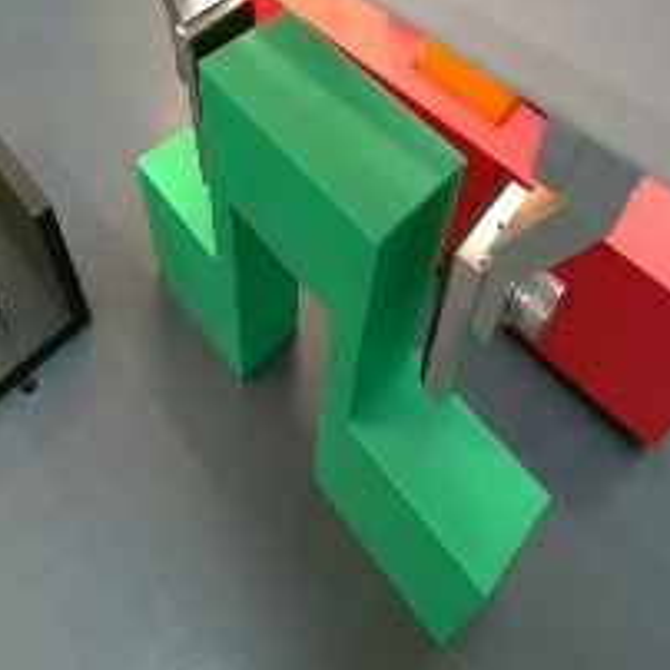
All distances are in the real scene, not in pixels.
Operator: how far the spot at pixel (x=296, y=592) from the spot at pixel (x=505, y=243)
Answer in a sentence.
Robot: That's roughly 4.4in.
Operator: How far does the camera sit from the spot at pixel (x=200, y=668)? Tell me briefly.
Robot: Close to 6.1in.
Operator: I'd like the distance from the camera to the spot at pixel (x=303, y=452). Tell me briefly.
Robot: 7.5in or so.
